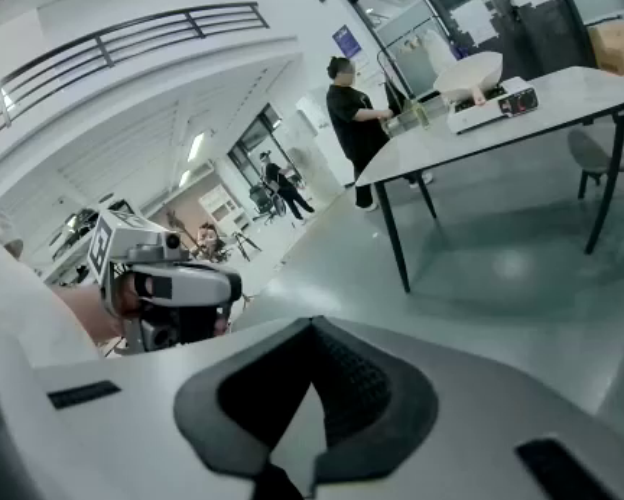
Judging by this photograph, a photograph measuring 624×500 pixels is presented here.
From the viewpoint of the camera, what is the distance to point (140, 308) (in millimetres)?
172

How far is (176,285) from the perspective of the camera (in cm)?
15.9

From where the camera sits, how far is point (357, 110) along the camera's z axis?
1.63 metres

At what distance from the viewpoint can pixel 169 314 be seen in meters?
0.17

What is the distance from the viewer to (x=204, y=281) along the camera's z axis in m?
0.16

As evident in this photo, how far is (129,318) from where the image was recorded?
17.1cm
